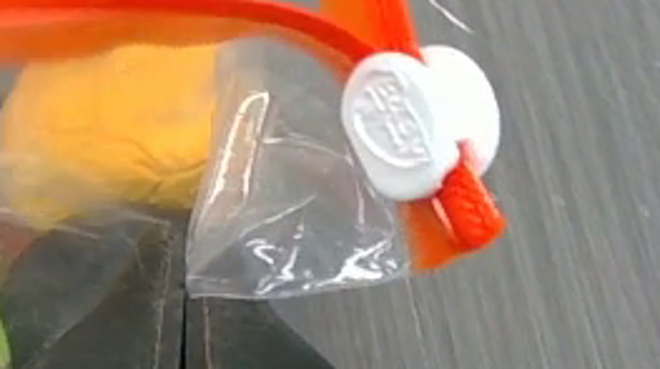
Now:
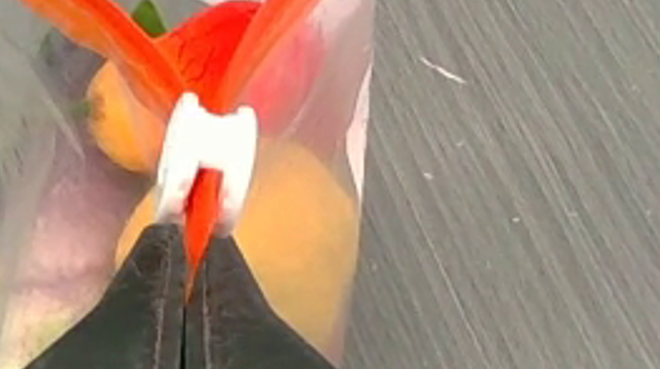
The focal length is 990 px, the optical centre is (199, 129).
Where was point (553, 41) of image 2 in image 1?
out of view
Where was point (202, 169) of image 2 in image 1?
moved
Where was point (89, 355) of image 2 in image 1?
on the gripper
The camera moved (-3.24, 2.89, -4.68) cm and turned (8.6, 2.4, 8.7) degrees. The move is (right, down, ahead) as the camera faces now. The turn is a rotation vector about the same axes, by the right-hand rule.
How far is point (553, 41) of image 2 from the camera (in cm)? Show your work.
In image 1: out of view, so can't triangulate
Depth by eye ≈ 49.0 cm
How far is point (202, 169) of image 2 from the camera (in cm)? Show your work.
In image 1: it moved, so can't triangulate
Depth by eye ≈ 8.4 cm
